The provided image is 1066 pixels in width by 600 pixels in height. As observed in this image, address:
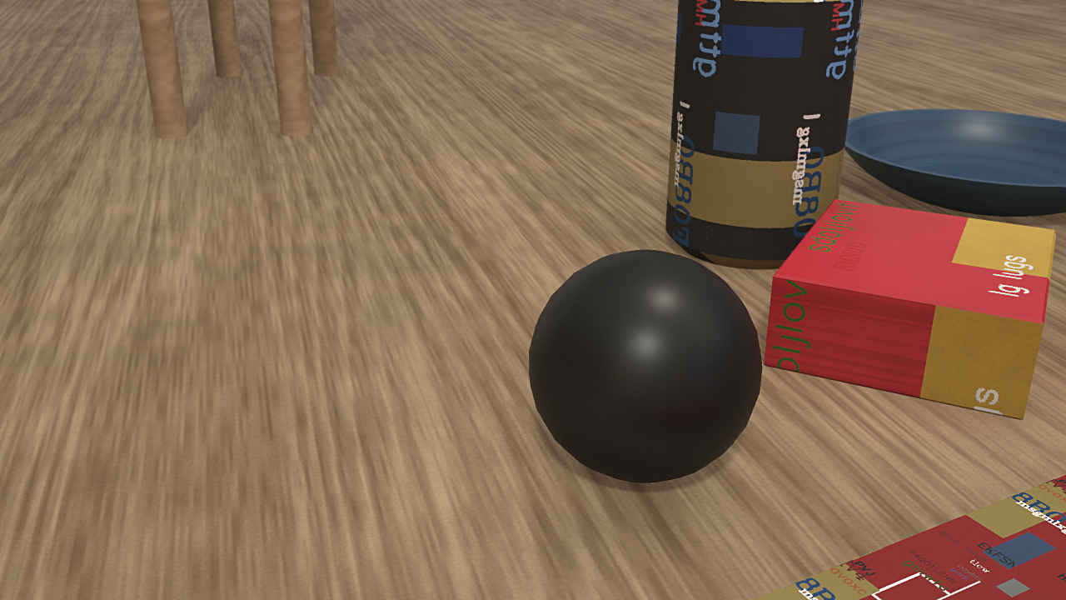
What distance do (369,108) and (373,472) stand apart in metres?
0.412

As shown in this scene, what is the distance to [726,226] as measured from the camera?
38.0 centimetres

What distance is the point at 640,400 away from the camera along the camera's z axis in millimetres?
226

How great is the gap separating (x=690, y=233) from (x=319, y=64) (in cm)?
42.0

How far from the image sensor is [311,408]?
0.953 ft

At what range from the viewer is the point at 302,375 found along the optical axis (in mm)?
309

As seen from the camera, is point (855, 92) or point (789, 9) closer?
point (789, 9)

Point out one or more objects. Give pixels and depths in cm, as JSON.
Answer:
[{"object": "box", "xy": [914, 305], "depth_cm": 28.7}, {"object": "bowl", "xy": [965, 156], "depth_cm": 51.3}]

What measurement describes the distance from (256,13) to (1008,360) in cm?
88.9

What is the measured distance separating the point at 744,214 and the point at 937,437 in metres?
0.124

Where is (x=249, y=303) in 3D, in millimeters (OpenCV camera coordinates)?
(-99, 1, 358)

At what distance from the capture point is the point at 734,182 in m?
0.372

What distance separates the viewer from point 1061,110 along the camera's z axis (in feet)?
2.085

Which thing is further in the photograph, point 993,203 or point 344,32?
point 344,32

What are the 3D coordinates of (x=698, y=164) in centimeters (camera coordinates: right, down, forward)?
(6.1, -5.0, 37.9)

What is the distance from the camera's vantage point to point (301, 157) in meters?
0.531

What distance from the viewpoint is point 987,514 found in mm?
229
